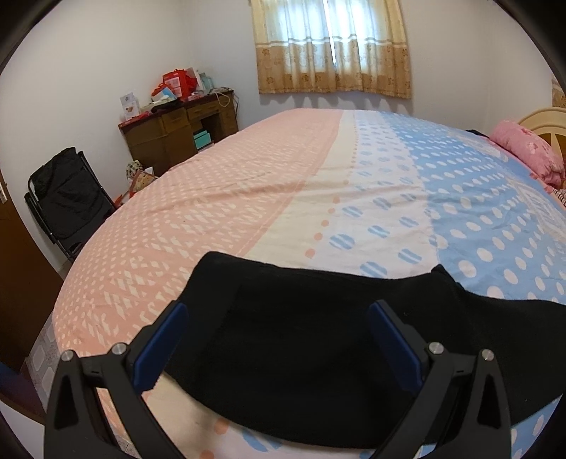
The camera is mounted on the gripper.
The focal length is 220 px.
Less than 40 cm from the camera: is that where the spot at pixel (x=410, y=267) is?
=> Yes.
For the log: distance between the spot at pixel (x=429, y=236) and the spot at pixel (x=310, y=253)? Reply in plain English.
=> The real-world distance between the spot at pixel (x=429, y=236) and the spot at pixel (x=310, y=253) is approximately 17.3 cm.
How far from the camera would you say the bed @ (x=268, y=197) is? Reply in plain English.
=> Looking through the camera, the bed @ (x=268, y=197) is about 34.2 cm away.
